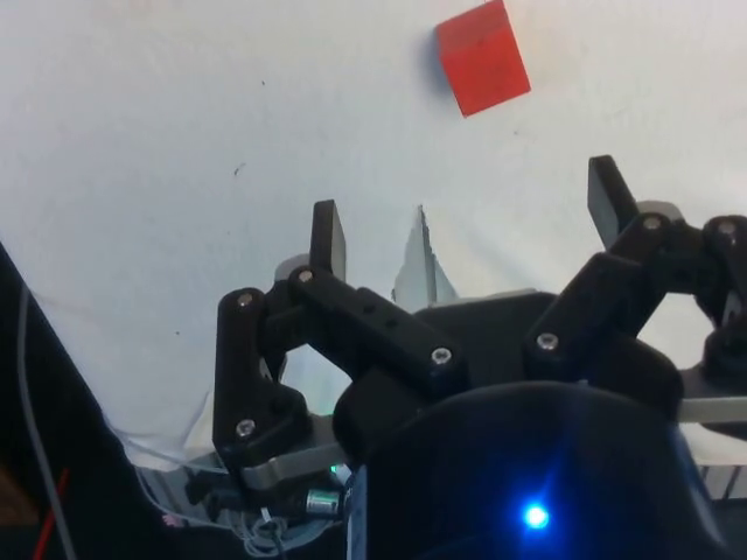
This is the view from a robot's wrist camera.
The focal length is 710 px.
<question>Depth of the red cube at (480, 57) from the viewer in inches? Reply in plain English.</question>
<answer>Around 18.2 inches.</answer>
